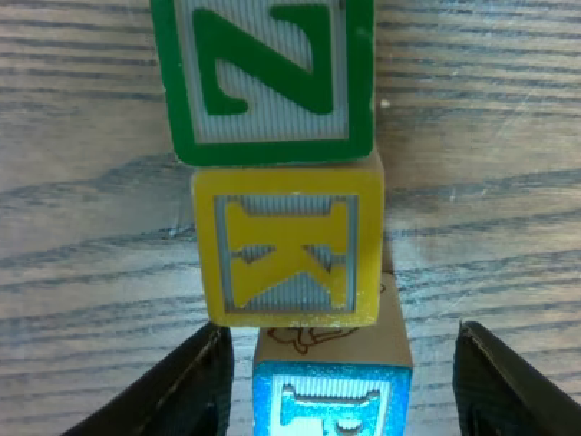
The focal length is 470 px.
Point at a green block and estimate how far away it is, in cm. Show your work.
Position in the image: (264, 6)
Opposite edges: (160, 59), (374, 49)
Size in the image = √((374 - 160)² + (59 - 49)²) = 214 px
True size ≈ 2.9 cm
Distance = focal length × true size / size in the image = 470 × 2.9 / 214 = 6.4 cm
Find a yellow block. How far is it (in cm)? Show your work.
Position in the image: (290, 220)
Opposite edges: (199, 254), (382, 239)
Size in the image = √((382 - 199)² + (254 - 239)²) = 184 px
True size ≈ 3.0 cm
Distance = focal length × true size / size in the image = 470 × 3.0 / 184 = 7.7 cm
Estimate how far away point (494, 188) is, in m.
0.106
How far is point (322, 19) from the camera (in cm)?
6.3
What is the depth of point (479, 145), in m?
0.102
